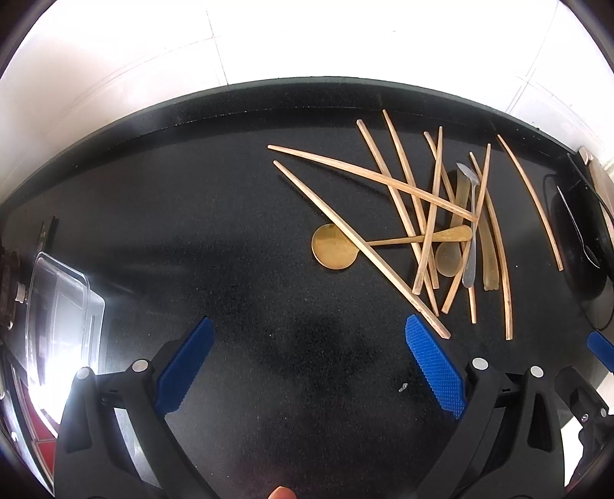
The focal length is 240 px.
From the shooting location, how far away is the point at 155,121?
0.296 metres

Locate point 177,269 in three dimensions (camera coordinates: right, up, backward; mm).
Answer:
(-137, -19, -223)

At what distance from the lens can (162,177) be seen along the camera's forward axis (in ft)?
0.875

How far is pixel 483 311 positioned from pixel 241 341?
24.7 centimetres

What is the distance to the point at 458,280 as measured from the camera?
0.203 m

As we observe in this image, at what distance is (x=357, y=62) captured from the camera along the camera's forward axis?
9.75 inches

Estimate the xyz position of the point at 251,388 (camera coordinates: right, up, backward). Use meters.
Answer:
(-0.050, -0.123, -0.182)

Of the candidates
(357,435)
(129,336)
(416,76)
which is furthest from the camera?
(416,76)

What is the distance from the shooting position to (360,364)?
0.186 m

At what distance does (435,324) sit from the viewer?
0.619 feet

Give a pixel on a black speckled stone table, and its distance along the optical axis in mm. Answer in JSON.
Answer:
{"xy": [191, 230], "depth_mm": 237}

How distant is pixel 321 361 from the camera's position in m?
0.189

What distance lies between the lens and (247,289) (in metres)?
0.214

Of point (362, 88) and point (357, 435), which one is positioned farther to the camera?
point (362, 88)

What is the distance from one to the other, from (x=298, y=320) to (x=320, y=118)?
0.257m

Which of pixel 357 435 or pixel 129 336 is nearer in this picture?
pixel 357 435

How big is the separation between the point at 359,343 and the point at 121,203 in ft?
1.165

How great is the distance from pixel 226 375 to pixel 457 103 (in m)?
0.483

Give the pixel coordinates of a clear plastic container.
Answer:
[61, 307]
